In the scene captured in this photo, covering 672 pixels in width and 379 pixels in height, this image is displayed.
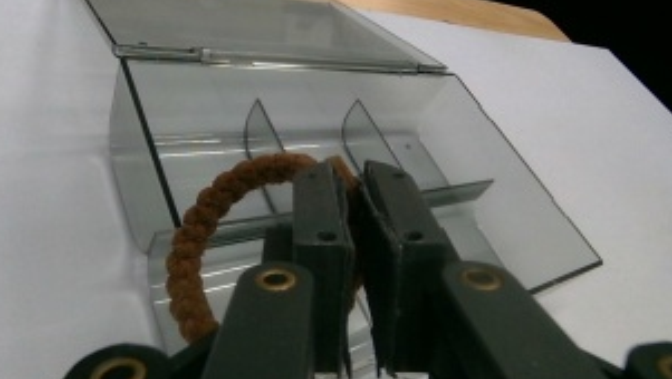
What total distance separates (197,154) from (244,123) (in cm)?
2.8

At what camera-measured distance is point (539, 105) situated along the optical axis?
0.412 m

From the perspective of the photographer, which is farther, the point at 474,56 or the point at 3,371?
the point at 474,56

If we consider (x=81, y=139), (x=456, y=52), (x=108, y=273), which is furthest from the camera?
(x=456, y=52)

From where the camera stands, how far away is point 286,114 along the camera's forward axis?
0.764ft

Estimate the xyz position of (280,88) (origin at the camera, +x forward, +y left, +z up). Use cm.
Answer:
(21.6, 2.5, 4.6)

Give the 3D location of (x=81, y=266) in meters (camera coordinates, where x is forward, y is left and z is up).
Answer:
(0.157, 0.085, -0.026)

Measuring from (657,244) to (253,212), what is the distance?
0.307 metres

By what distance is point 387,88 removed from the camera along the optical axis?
0.254 m

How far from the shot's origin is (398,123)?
28.5 cm

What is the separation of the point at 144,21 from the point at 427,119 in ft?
0.538

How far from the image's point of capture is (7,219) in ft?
0.505

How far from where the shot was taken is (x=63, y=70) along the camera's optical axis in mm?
202

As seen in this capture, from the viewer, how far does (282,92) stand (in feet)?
0.719

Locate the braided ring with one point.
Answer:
[206,219]

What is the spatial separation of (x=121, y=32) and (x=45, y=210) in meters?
0.072

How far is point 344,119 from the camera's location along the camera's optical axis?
25.3 cm
